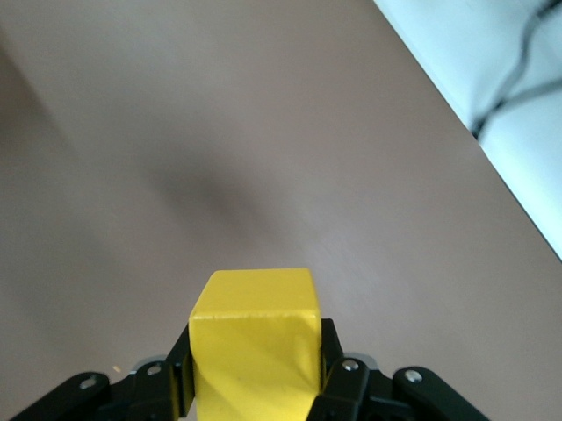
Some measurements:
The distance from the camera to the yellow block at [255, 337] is 12.5cm.
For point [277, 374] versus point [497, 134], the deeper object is point [497, 134].
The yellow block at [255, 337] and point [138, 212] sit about 29.7cm from each other.
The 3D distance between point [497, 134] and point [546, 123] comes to 5.4cm.
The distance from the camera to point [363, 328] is 38.3cm.
